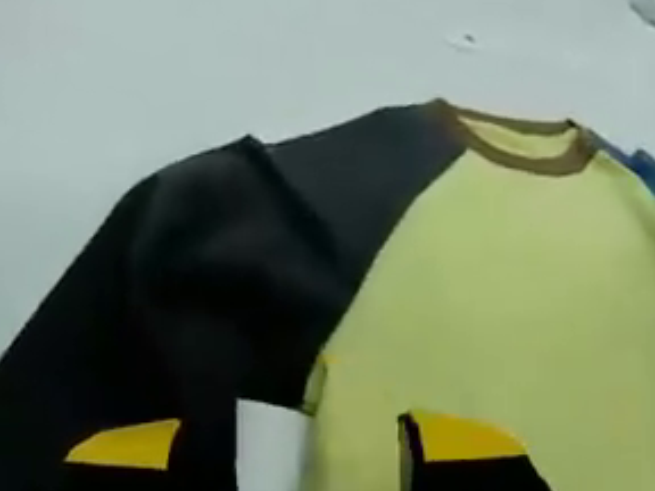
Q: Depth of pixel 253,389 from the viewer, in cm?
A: 17.6
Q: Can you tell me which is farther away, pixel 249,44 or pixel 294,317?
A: pixel 249,44
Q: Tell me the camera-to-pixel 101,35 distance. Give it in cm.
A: 31.1
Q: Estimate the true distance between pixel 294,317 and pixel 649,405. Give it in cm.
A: 17.1
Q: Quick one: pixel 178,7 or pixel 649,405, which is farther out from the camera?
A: pixel 178,7
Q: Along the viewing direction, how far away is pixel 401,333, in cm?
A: 19.4
